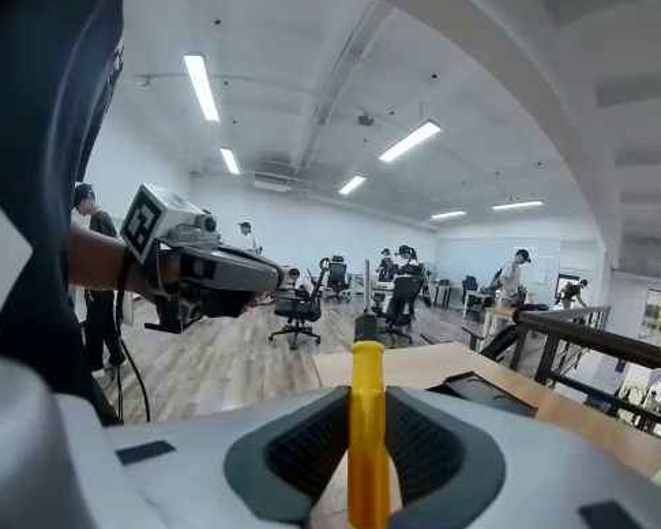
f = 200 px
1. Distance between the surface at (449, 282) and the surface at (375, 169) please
4009 mm
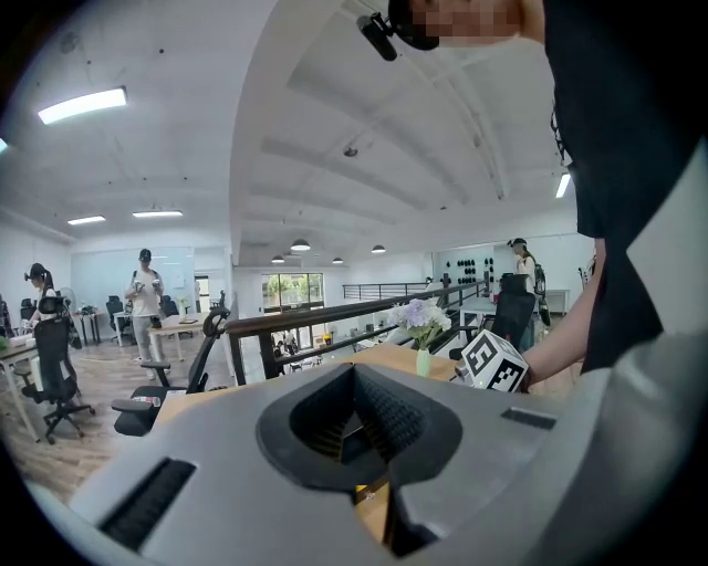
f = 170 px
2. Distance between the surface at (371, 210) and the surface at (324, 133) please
3451 mm
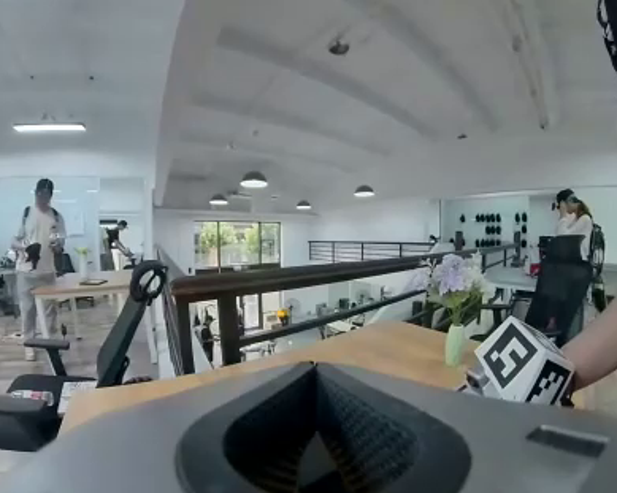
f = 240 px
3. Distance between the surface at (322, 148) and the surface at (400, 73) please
3030 mm
